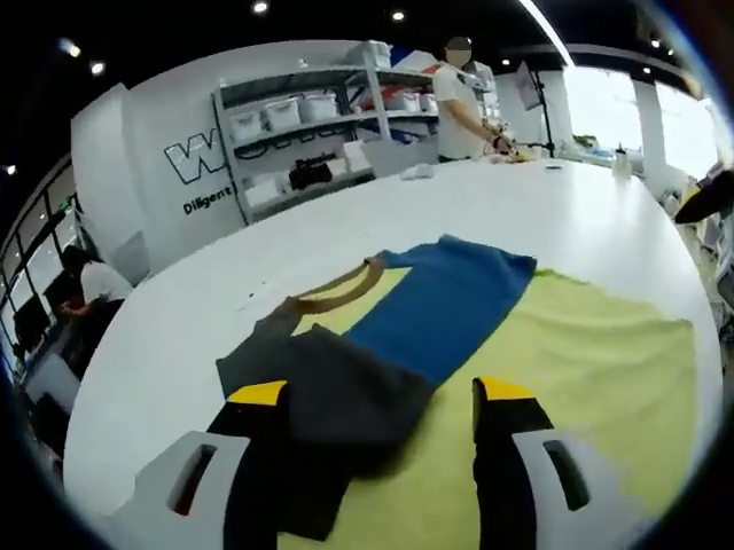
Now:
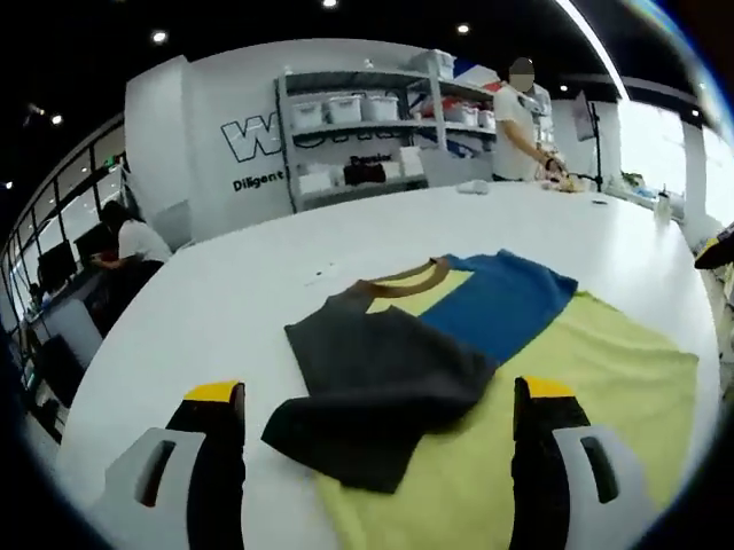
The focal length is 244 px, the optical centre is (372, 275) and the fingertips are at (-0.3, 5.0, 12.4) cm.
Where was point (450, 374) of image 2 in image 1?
[377, 402]
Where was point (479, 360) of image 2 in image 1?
[414, 381]
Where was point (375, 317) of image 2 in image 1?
[299, 341]
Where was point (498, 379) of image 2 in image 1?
[441, 398]
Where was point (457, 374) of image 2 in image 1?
[385, 401]
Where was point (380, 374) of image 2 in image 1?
[302, 407]
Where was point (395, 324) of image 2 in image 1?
[317, 346]
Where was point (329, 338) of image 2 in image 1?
[255, 370]
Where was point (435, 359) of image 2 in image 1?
[361, 384]
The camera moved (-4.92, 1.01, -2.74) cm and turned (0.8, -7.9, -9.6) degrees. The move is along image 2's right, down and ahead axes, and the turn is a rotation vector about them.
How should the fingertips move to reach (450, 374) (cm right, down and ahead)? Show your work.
Match in image 1: (377, 402)
Lens distortion: too large to triangulate
Depth by eye: about 16.4 cm
Right of the camera: about 5.8 cm
Down from the camera: about 7.3 cm
From the fingertips = (right, down, depth) - fingertips = (5.8, 7.3, 16.4) - (-0.3, 5.0, 12.4) = (6.1, 2.3, 4.0) cm
Is that point where the fingertips would close? no
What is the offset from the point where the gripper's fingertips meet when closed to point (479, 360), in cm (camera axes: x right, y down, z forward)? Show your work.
Match in image 1: (414, 381)
Lens distortion: too large to triangulate
Depth by eye: about 16.7 cm
Right of the camera: about 8.3 cm
Down from the camera: about 6.6 cm
From the fingertips = (right, down, depth) - fingertips = (8.3, 6.6, 16.7) - (-0.3, 5.0, 12.4) = (8.6, 1.6, 4.3) cm
Is that point where the fingertips would close? no
